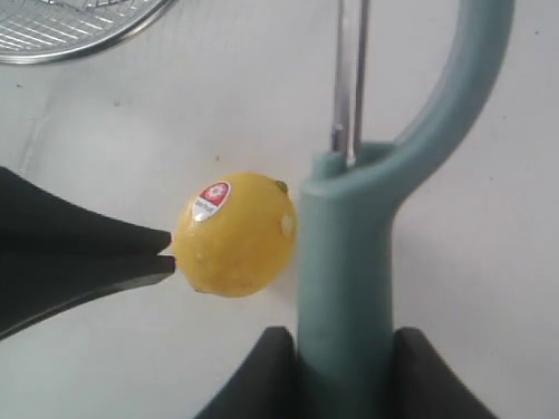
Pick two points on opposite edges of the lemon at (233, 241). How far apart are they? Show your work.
True size ≈ 6.1 cm
Edges: (224, 295), (246, 171)
Size in the image = √((246 - 224)² + (295 - 171)²) = 126 px
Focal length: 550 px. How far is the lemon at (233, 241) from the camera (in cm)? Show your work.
Distance = focal length × true size / size in the image = 550 × 6.1 / 126 = 26.6 cm
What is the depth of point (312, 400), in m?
0.107
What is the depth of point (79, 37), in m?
0.311
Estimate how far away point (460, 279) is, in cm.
29.1
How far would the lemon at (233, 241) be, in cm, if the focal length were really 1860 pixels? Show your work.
Distance = focal length × true size / size in the image = 1860 × 6.1 / 126 = 90.0 cm
